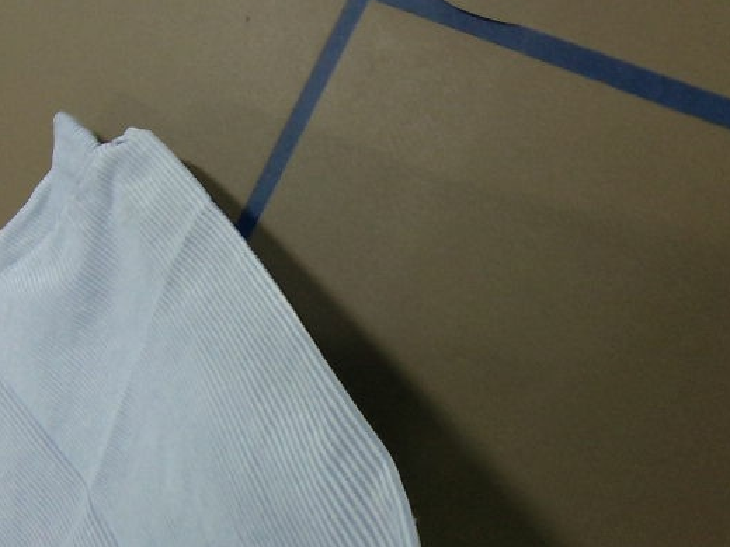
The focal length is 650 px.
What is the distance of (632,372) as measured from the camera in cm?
22.6

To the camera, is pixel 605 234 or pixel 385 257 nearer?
pixel 605 234

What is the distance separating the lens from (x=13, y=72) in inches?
15.00

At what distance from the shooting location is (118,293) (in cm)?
30.9

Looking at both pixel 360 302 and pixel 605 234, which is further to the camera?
pixel 360 302

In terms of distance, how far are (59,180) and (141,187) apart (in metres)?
0.064

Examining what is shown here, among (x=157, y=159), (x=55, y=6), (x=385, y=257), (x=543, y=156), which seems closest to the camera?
(x=543, y=156)

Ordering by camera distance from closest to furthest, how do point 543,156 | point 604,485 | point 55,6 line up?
point 604,485
point 543,156
point 55,6

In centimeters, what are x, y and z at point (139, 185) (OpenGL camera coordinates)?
(-10.8, 4.2, -31.0)

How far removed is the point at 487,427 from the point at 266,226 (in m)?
0.132

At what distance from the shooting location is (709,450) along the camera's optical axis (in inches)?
8.43

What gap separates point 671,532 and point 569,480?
35 millimetres

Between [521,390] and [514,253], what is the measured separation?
5.2 centimetres

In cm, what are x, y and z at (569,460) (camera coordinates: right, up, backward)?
(7.3, -6.7, -23.1)

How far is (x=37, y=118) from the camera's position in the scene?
36.8 centimetres

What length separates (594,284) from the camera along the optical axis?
0.769 ft

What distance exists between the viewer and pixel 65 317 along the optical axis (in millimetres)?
322

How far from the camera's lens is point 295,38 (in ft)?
0.985

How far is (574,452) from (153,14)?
29.2 centimetres

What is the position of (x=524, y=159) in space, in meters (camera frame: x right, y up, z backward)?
(0.061, 0.044, -0.250)

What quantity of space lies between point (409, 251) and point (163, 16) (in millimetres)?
188

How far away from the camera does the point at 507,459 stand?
0.239 meters
